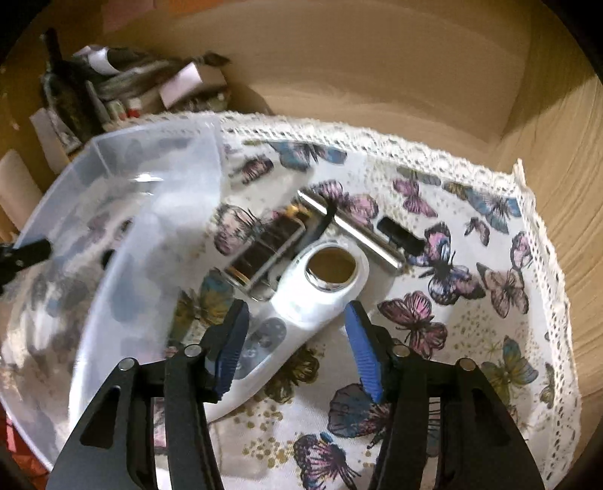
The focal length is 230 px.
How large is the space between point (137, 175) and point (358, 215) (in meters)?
0.24

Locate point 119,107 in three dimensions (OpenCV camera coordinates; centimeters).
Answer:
(-25.1, -20.4, 21.3)

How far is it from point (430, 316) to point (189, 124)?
0.23 meters

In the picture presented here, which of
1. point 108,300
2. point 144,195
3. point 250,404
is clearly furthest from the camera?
point 144,195

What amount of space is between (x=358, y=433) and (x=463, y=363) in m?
0.08

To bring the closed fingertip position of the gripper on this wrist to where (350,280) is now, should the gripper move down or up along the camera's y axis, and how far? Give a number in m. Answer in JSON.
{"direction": "up", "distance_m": 0.020}

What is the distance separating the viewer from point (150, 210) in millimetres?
195

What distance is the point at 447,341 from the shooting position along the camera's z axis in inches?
5.03

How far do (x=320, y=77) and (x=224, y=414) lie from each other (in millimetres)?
368

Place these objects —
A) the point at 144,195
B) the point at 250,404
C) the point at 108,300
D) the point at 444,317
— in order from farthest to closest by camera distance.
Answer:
1. the point at 144,195
2. the point at 444,317
3. the point at 250,404
4. the point at 108,300

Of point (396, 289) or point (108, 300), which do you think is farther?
point (396, 289)

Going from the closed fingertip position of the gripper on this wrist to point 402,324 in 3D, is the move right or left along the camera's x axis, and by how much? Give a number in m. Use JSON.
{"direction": "right", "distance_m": 0.070}

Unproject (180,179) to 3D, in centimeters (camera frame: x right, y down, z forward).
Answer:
(-11.9, -7.2, 21.2)

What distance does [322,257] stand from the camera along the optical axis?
131 millimetres

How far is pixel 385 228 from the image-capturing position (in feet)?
0.60

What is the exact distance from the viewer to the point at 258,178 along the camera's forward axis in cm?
21.9

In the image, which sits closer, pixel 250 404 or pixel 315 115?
pixel 250 404

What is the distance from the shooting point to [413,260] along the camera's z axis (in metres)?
0.17

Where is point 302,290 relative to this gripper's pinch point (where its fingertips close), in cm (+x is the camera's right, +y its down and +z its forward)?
(0.2, -1.5, -0.8)

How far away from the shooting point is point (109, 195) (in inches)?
8.41

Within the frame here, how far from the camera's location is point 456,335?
0.13 m

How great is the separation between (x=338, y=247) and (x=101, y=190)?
30.9 cm

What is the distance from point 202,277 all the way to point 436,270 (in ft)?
0.59

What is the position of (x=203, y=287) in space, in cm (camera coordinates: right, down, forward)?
(-6.5, 2.6, 15.4)

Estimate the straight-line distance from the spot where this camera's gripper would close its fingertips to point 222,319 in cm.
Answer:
5.0

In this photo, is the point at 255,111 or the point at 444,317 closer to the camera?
the point at 444,317

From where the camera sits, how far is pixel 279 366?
0.12 m
